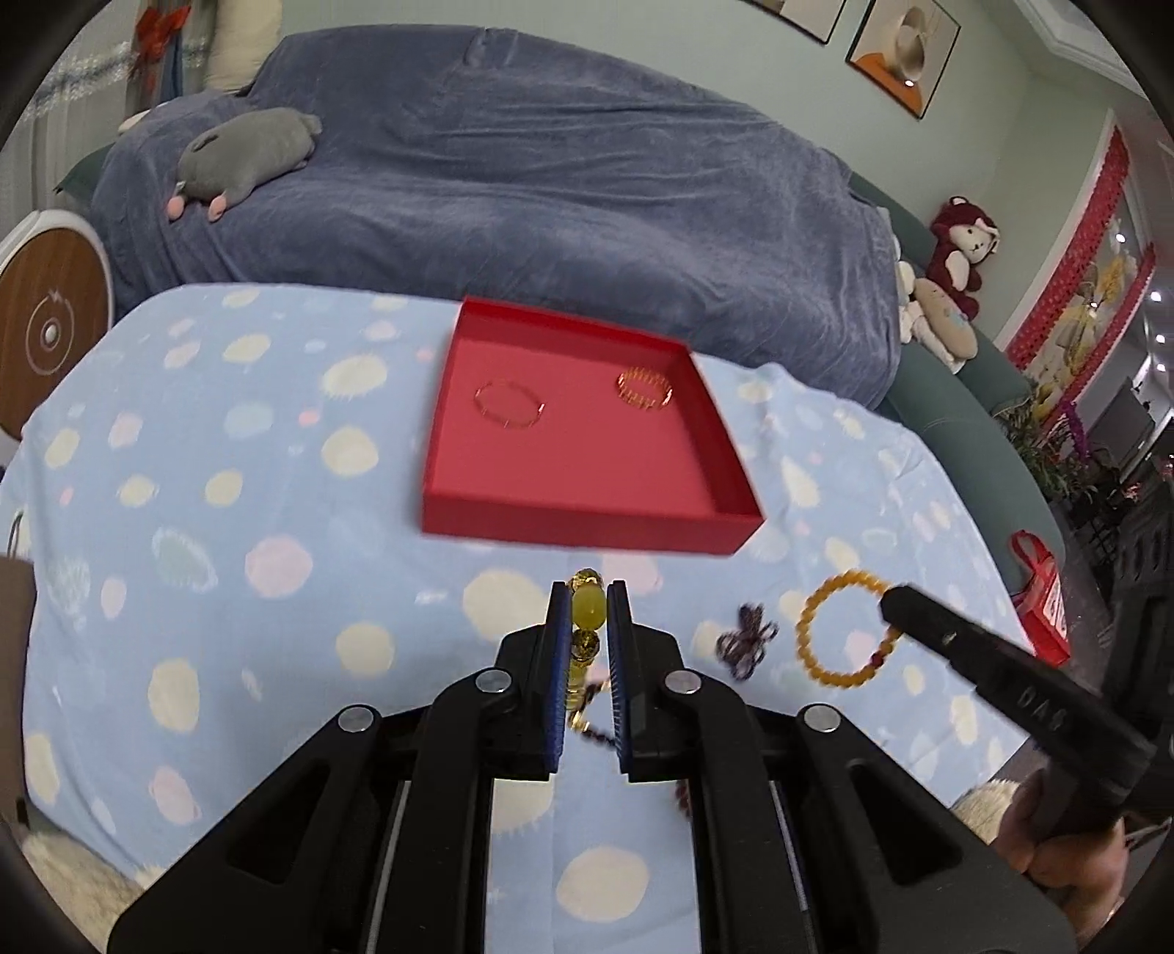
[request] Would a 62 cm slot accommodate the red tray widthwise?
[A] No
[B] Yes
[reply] [B]
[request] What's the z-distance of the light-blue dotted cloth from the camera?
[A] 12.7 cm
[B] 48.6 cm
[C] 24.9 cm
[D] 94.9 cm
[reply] [C]
